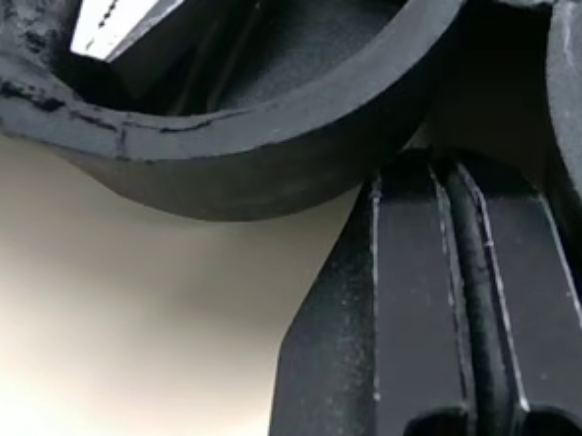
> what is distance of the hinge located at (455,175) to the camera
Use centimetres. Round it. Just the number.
8
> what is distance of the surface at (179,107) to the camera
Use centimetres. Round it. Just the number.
9
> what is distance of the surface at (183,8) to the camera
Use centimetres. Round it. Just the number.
9
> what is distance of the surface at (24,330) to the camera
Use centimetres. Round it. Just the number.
10
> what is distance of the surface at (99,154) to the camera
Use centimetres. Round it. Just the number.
8
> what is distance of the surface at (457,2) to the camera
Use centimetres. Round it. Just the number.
7
